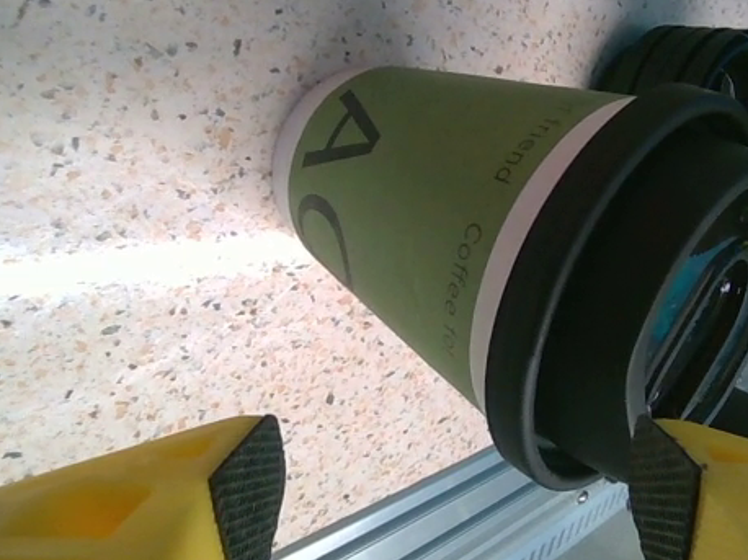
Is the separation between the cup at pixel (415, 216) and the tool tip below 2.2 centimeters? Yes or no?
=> No.
